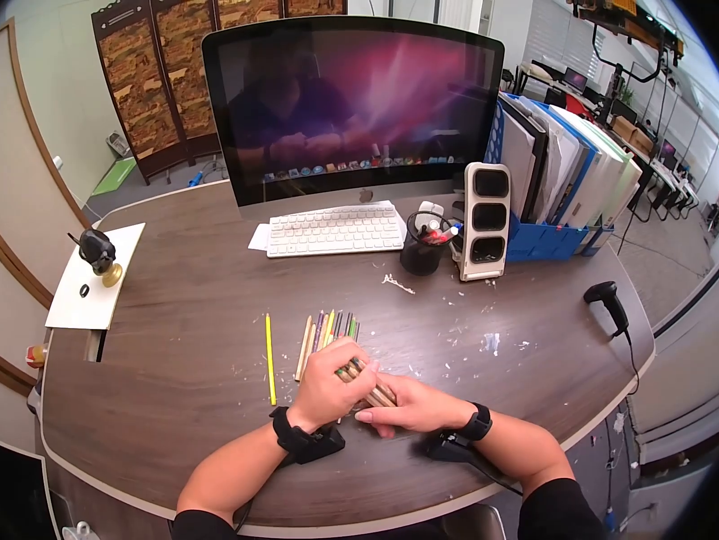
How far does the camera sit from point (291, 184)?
756 millimetres

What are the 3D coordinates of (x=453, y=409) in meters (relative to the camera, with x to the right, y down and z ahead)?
(0.118, 0.172, 0.296)

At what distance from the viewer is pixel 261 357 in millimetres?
424

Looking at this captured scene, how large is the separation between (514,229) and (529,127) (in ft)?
0.699

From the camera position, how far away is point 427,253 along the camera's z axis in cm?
53.6

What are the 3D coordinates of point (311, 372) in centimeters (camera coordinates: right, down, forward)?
(-5.1, 11.3, 28.7)

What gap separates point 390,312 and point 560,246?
0.466 meters

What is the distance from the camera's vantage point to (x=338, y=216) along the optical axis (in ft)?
1.946

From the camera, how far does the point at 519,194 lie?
462mm

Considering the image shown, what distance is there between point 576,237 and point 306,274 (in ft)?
2.130

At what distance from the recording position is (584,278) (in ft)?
1.892

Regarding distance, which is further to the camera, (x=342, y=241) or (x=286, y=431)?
(x=342, y=241)

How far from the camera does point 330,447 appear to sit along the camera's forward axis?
1.002 ft

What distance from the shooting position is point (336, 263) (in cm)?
54.3

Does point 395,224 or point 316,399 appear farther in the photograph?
point 395,224

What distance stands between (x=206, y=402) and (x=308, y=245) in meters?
0.360

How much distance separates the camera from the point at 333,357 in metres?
0.293

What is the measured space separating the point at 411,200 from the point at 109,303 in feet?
2.581

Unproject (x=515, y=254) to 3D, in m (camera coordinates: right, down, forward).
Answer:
(0.359, -0.034, 0.562)

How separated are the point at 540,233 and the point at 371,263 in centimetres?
38.5
